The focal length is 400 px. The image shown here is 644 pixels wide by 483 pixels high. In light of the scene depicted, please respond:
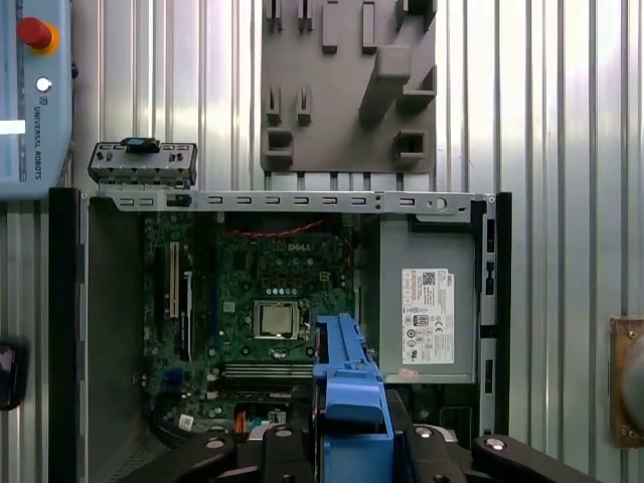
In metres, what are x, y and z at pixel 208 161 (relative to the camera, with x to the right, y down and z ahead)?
(-0.136, -0.102, 0.476)

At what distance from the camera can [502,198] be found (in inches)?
12.22

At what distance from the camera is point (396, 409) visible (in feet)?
0.438

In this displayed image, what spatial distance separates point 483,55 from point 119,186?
439 millimetres

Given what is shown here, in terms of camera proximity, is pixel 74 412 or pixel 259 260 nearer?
pixel 74 412

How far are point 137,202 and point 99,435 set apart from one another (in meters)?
0.204

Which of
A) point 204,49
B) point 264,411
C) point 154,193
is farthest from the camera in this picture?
point 204,49

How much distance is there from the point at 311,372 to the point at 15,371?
34.7cm

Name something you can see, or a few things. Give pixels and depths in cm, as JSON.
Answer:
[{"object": "motherboard", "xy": [272, 302], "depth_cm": 45.5}, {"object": "power supply", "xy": [429, 312], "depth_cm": 32.3}]

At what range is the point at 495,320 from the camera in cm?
31.3

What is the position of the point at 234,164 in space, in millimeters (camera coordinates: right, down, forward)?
(-105, -98, 476)

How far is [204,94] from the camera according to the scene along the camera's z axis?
47.5 cm

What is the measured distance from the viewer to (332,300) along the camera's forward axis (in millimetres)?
461

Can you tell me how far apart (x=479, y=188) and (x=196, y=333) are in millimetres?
365

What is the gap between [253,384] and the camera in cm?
45.2

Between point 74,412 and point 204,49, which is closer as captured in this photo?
point 74,412

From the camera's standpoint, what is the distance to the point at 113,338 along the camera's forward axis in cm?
37.3

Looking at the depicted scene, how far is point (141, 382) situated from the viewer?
45.2 centimetres
